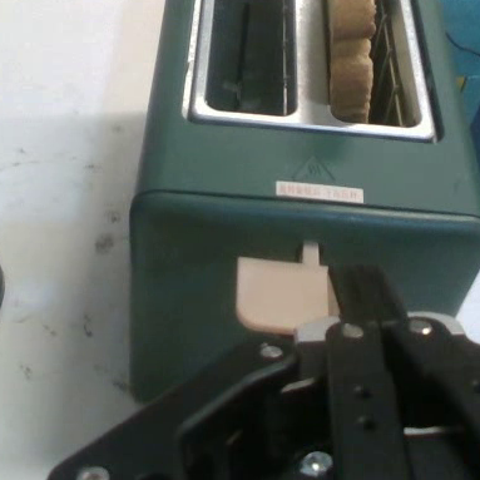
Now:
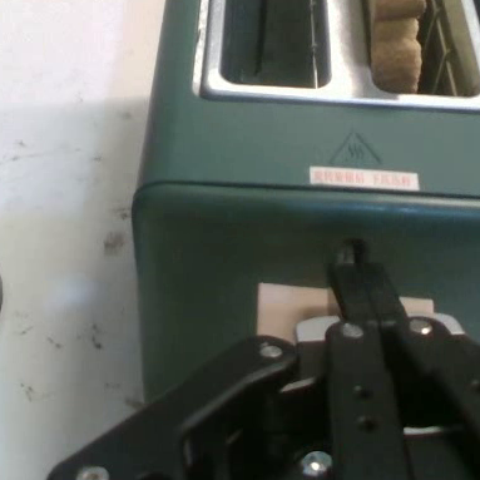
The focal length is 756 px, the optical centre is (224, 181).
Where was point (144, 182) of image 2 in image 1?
[141, 190]
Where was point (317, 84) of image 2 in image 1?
[286, 112]
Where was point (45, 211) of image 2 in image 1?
[43, 213]
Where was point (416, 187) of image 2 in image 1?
[361, 200]
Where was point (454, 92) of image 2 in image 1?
[400, 121]
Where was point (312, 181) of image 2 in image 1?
[278, 193]
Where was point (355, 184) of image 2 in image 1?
[312, 197]
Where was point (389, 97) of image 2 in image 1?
[344, 125]
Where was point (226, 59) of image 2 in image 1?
[210, 87]
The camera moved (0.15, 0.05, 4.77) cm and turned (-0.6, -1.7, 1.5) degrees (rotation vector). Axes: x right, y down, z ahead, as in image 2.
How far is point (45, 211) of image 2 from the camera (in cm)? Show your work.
Same point in image 1: (43, 213)
Lens distortion: small
Without the rotation = (43, 213) rotated by (0.6, 1.7, -1.5) degrees = (67, 209)
Shift in x = 67 - 45 = 22 px
Pixels from centre = 67 - 224 = -157 px
Depth = (focal length * move right - pixels from centre * move ahead) / shift = (756 * 0.15 - (-157) * 4.77) / 22 = (113.4 - (-748.89)) / 22 = 862.29 / 22 = 39.2 cm
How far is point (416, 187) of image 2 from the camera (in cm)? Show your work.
Same point in image 1: (361, 200)
Lens distortion: small
Without the rotation = (361, 200) rotated by (0.6, 1.7, -1.5) degrees = (385, 188)
Shift in x = 385 - 416 = -31 px
Pixels from centre = 385 - 224 = 161 px
Depth = (focal length * move right - pixels from centre * move ahead) / shift = (756 * 0.15 - 161 * 4.77) / (-31) = (113.4 - 767.97) / (-31) = -654.57 / (-31) = 21.1 cm
